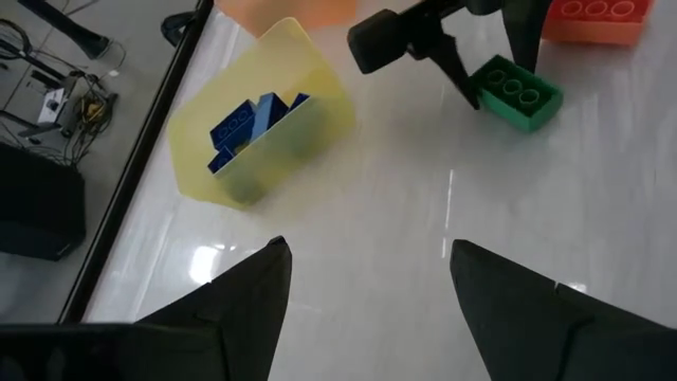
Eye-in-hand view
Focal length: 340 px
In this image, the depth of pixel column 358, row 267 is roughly 28.1 cm.
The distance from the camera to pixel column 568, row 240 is 22.1 cm.
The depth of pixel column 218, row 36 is 53.5 cm.
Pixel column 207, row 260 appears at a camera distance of 36.2 cm.
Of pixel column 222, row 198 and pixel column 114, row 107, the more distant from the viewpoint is pixel column 114, row 107.
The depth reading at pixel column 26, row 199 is 211.4 cm.
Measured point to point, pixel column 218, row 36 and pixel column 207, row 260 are 36.6 cm apart.
